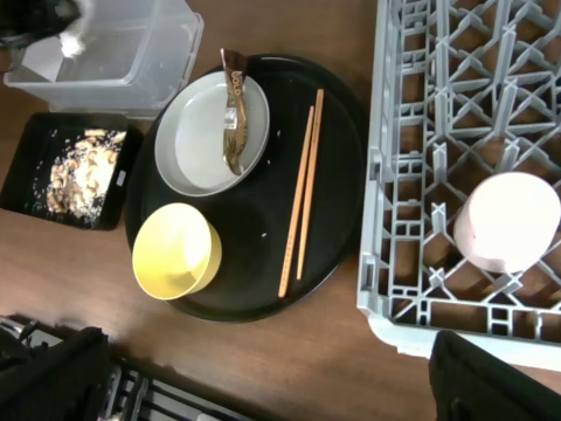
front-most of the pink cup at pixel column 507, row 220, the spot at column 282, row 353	The pink cup at pixel column 507, row 220
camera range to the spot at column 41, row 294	24.0 in
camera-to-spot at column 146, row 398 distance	18.1 in
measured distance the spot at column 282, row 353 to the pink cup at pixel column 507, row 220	10.6 in
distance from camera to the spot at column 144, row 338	20.0 in
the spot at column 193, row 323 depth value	19.0 in
